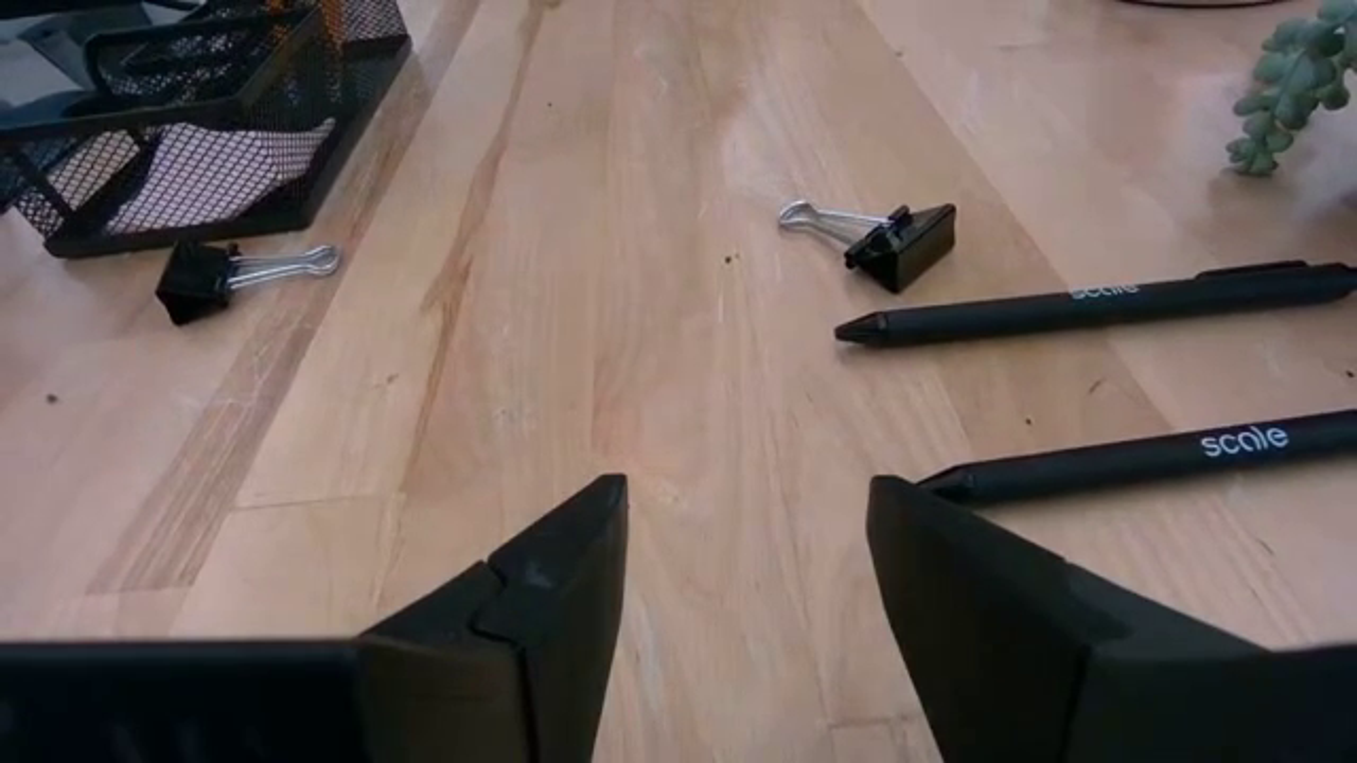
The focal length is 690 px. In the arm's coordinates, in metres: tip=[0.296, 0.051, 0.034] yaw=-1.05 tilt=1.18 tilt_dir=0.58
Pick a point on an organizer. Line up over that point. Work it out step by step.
Organizer: pixel (196, 151)
Spot straight below the gripper: (761, 626)
Error right in the image ≈ -0.220 m
Error up in the image ≈ 0.210 m
Image right, in the arm's axes = (cos(yaw), sin(yaw)) = (cos(-1.05), sin(-1.05)) = (0.498, -0.867)
Image up, in the arm's axes = (-sin(yaw), cos(yaw)) = (0.867, 0.498)
Move = error right · image right + error up · image up = -0.220 · (0.498, -0.867) + 0.210 · (0.867, 0.498) = (0.073, 0.295) m
New position = tip + move = (0.296, 0.051) + (0.073, 0.295) = (0.369, 0.346) m
Length of the move = √(0.073² + 0.295²) = 0.304 m
Lined up to begin with (within 0.02 m)? 0.304 ≥ 0.02, so no
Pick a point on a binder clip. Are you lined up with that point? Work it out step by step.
Binder clip: pixel (906, 242)
Spot straight below the gripper: (761, 626)
Error right in the image ≈ 0.053 m
Error up in the image ≈ 0.110 m
Image right, in the arm's axes = (cos(yaw), sin(yaw)) = (cos(-1.05), sin(-1.05)) = (0.498, -0.867)
Image up, in the arm's axes = (-sin(yaw), cos(yaw)) = (0.867, 0.498)
Move = error right · image right + error up · image up = 0.053 · (0.498, -0.867) + 0.110 · (0.867, 0.498) = (0.122, 0.009) m
New position = tip + move = (0.296, 0.051) + (0.122, 0.009) = (0.418, 0.060) m
Length of the move = √(0.122² + 0.009²) = 0.122 m
Lined up (within 0.02 m)? 0.122 ≥ 0.02, so no
